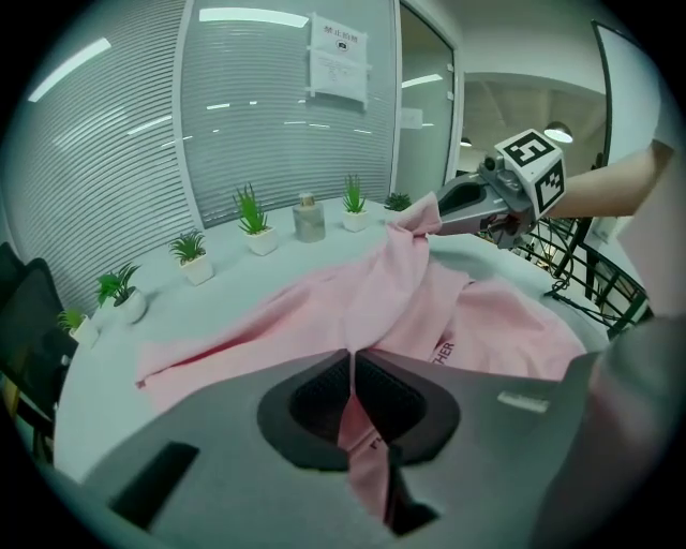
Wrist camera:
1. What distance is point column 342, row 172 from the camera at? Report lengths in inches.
30.8 in
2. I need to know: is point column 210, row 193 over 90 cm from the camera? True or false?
false
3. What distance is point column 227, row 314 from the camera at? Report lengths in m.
0.180 m
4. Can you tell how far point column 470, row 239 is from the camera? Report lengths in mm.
368 mm
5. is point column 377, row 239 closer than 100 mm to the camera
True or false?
false
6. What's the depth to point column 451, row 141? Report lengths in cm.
122.1 cm
